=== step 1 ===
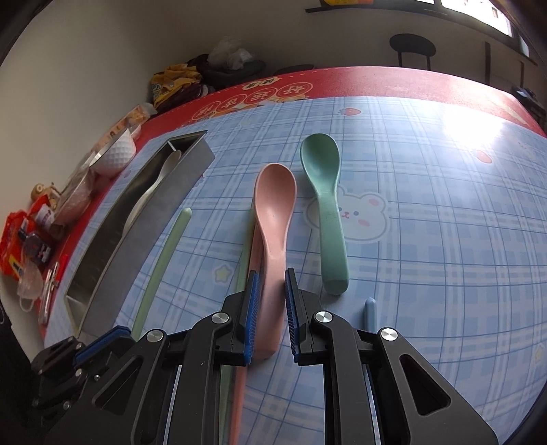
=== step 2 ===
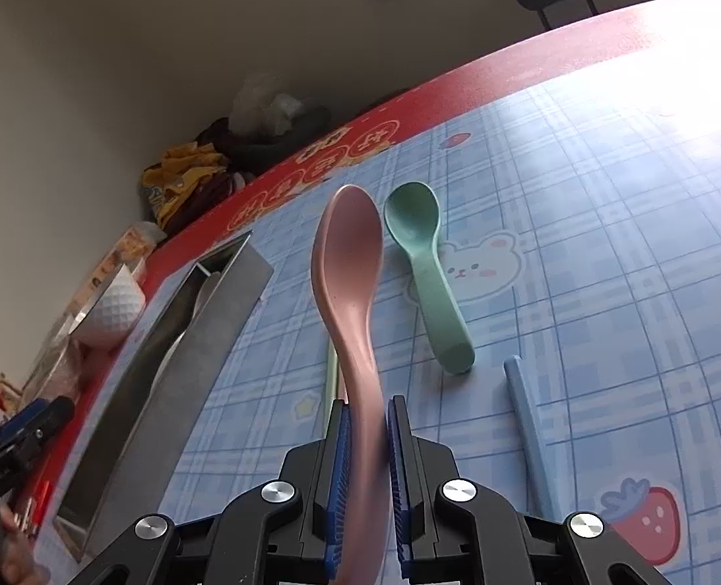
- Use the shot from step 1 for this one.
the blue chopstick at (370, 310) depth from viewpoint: 11 cm.
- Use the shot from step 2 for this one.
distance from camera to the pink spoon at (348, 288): 15 cm.
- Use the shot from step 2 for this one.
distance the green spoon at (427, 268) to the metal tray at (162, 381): 18 cm.
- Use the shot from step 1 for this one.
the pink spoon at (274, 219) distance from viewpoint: 15 cm.
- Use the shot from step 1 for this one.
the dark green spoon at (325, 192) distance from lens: 15 cm.
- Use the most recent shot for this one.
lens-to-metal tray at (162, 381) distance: 24 cm.
